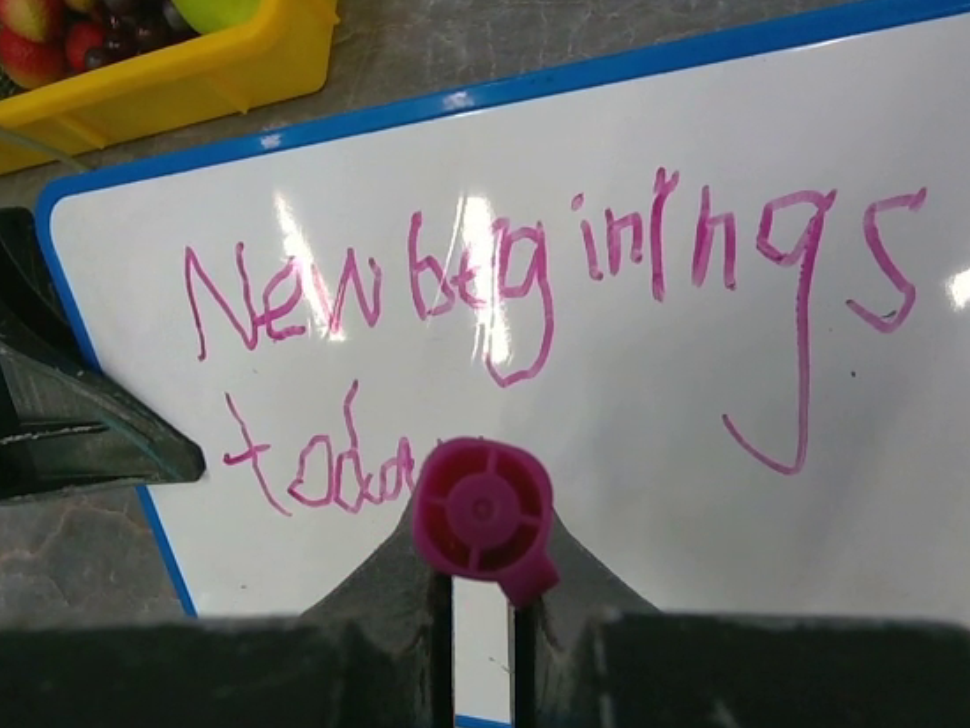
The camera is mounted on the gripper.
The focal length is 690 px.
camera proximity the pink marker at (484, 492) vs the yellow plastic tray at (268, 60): pink marker
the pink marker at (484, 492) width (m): 0.016
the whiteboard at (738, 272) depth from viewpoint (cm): 15.7
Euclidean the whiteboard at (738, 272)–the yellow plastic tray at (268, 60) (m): 0.311
